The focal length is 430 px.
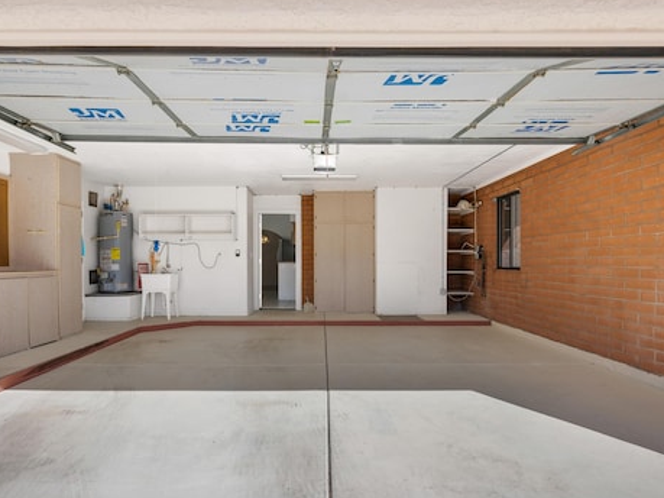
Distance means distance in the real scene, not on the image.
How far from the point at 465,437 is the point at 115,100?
382cm

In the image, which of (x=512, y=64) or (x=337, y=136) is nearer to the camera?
(x=512, y=64)

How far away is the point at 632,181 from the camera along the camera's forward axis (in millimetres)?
4273

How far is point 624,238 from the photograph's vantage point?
4.33 meters

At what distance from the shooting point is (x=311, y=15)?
1575 mm

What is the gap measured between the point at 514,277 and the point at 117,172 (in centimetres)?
657

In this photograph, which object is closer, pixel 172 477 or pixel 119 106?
pixel 172 477

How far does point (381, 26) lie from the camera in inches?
63.6

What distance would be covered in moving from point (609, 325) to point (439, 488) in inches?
133

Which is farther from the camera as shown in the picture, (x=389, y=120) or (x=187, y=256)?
(x=187, y=256)

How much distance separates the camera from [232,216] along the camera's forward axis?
27.1 ft

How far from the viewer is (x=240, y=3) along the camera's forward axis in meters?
1.53

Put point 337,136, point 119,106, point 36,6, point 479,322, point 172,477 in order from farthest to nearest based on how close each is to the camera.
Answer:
1. point 479,322
2. point 337,136
3. point 119,106
4. point 172,477
5. point 36,6

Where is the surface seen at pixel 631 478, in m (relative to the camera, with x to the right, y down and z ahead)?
(1.50, 1.15, 2.17)

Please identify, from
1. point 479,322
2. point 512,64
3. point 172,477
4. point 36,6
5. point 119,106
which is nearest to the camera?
point 36,6

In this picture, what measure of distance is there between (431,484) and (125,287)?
23.6ft

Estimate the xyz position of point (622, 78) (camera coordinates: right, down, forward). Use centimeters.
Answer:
(215, -125, 332)

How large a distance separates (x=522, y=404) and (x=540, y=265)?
10.1 feet

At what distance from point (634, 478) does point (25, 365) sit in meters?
4.98

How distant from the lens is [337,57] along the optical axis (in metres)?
1.91

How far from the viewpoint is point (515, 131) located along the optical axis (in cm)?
477

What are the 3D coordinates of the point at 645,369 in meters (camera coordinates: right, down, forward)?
(2.87, 1.11, 4.00)

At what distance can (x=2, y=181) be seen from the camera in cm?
547
